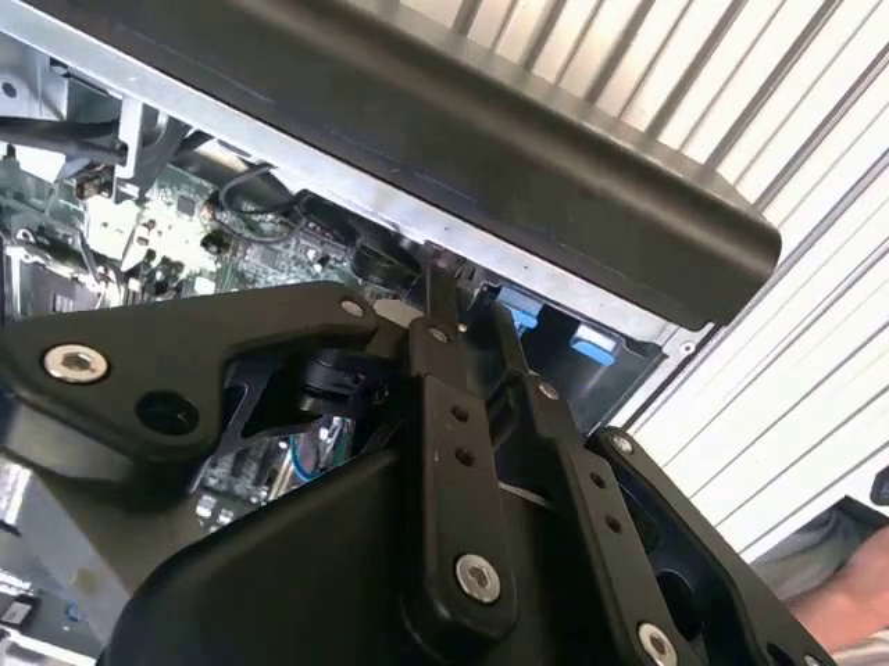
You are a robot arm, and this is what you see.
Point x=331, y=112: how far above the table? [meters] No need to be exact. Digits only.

0.15

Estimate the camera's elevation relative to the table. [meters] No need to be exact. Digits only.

0.32

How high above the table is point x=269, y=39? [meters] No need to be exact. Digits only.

0.15

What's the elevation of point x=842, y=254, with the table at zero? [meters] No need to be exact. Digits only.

0.00

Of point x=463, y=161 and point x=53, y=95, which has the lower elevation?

point x=53, y=95

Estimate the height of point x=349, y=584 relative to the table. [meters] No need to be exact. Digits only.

0.28

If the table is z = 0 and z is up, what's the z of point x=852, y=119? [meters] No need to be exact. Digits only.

0.00

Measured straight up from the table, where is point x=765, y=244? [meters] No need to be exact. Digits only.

0.15

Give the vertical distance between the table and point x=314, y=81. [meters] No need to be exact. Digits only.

0.15

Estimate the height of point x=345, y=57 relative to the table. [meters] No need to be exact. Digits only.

0.15

